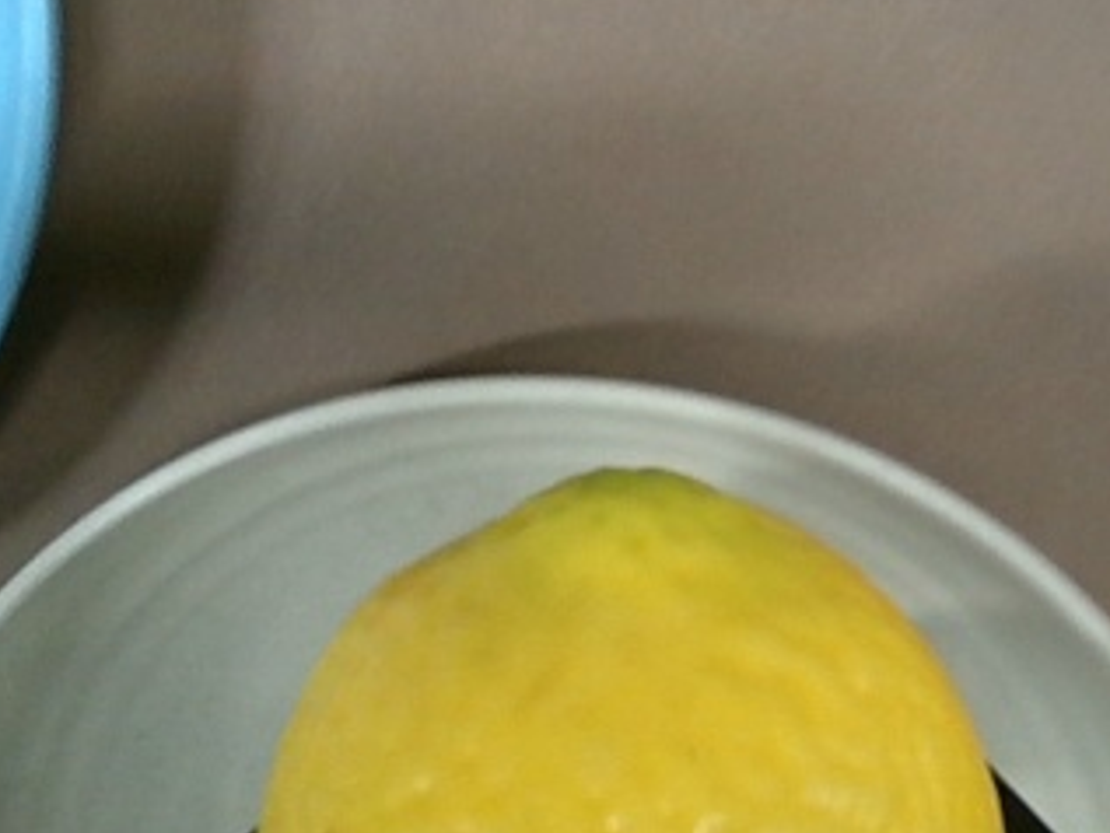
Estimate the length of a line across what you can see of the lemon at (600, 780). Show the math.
Physical span ≈ 5.9 cm
Endpoints: (271, 780), (989, 780)
Apparent span = 989 - 271 = 718 px
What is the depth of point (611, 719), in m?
0.10
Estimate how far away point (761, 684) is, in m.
0.11
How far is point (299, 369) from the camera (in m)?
0.20
